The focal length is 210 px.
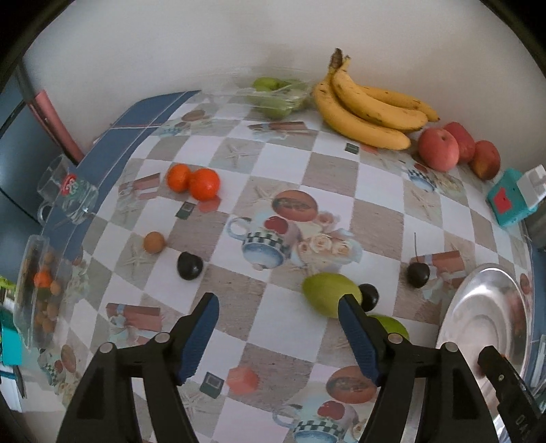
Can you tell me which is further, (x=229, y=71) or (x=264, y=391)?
(x=229, y=71)

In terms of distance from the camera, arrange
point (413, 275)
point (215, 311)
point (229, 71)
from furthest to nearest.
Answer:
point (229, 71), point (413, 275), point (215, 311)

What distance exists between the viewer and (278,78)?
1.069 feet

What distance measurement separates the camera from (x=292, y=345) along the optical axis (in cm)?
17.5

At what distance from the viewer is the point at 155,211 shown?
246mm

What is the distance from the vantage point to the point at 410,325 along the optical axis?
0.172m

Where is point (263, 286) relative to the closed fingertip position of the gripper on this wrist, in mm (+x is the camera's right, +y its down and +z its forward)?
(-12, 10, 70)

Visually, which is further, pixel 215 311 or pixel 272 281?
pixel 272 281

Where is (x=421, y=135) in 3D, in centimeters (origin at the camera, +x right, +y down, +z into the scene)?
(22.5, -16.2, 23.8)

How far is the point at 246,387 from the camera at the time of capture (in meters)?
0.158

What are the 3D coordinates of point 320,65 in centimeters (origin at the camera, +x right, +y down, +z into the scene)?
(8.2, -33.2, 28.9)

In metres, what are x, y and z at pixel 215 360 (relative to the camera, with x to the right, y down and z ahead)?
(-0.059, 0.115, 0.170)

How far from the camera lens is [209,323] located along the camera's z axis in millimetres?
97

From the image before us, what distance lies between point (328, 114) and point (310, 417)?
375 millimetres

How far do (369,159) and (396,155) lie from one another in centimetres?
5.7

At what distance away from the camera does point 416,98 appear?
22.9 centimetres

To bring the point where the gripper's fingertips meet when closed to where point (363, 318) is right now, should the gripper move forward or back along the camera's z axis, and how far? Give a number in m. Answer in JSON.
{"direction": "back", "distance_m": 0.044}

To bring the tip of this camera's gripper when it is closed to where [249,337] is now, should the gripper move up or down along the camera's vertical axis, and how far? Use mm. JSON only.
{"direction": "down", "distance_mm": 56}

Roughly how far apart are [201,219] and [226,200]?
0.038 m

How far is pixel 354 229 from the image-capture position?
0.218 m

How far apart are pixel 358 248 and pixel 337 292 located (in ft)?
0.231

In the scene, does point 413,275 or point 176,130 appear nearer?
point 413,275

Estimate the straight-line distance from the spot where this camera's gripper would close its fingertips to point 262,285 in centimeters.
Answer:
7.2

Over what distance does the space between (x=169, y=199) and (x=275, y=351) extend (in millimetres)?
226

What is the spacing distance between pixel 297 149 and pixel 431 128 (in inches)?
8.60

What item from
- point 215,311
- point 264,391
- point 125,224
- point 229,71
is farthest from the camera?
point 229,71

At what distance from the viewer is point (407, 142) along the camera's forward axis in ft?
0.807
